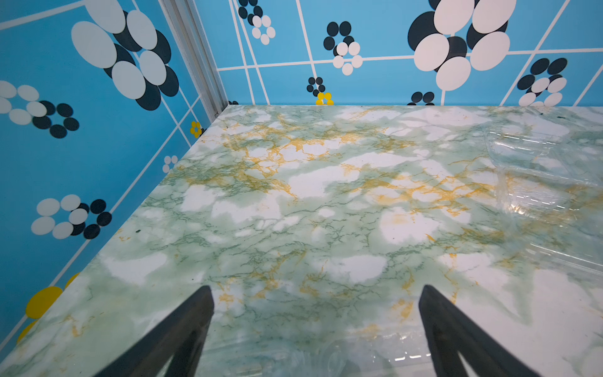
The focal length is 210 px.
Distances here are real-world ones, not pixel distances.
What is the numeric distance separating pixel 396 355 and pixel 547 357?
0.323 ft

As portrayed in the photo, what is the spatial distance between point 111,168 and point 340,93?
1.280 feet

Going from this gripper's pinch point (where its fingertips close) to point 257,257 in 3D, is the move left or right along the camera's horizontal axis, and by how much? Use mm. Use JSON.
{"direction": "left", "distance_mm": 54}

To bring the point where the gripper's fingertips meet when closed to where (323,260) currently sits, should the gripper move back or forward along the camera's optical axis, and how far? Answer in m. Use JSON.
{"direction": "forward", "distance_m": 0.106}

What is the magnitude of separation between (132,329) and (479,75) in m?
0.576

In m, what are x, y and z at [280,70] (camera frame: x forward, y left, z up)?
(0.428, 0.063, 0.203)

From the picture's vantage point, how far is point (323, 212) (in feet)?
0.784

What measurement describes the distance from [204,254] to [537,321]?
0.932 feet

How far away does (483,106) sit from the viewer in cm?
36.9

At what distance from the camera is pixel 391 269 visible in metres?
0.190

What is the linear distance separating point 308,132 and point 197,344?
0.308m

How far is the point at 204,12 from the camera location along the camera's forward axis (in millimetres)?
388

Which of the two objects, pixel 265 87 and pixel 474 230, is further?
pixel 265 87

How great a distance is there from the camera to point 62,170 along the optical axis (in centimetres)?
22.9

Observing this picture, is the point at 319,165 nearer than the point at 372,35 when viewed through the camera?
Yes

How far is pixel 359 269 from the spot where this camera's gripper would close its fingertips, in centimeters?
11.0

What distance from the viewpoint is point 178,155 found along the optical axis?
0.375 metres

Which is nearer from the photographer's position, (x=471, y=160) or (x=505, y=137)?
(x=471, y=160)

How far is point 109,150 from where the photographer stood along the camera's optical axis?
10.82 inches

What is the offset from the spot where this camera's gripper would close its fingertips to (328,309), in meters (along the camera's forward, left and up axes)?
(0.077, -0.013, -0.051)

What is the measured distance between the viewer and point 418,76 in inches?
15.61

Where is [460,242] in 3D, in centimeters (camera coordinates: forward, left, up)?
(20.2, -14.2, -5.8)

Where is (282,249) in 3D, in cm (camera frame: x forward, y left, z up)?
(21.3, 2.9, -6.8)

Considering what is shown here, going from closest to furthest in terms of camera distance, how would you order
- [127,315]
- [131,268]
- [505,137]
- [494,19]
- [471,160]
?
1. [127,315]
2. [131,268]
3. [471,160]
4. [505,137]
5. [494,19]

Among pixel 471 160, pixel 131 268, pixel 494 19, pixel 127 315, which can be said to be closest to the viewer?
pixel 127 315

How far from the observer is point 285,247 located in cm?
21.4

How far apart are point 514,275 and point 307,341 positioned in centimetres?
17.9
